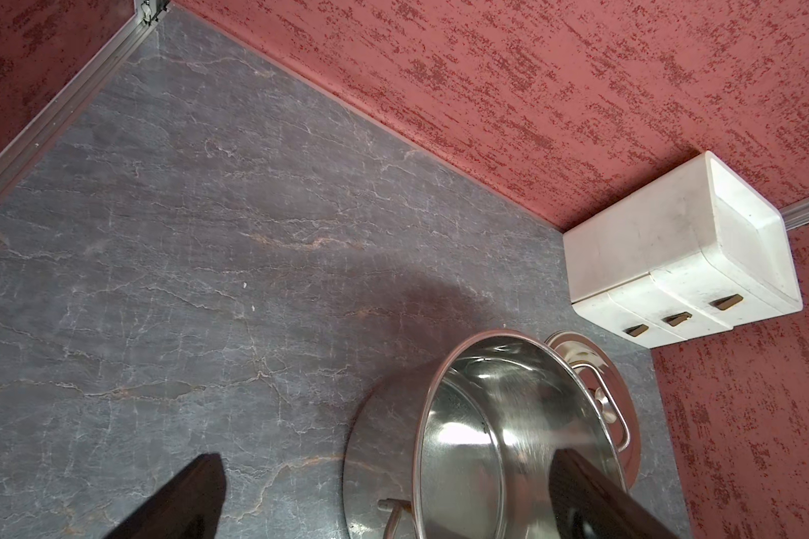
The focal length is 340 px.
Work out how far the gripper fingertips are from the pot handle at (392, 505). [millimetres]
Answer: 210 millimetres
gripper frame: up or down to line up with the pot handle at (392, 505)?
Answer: down
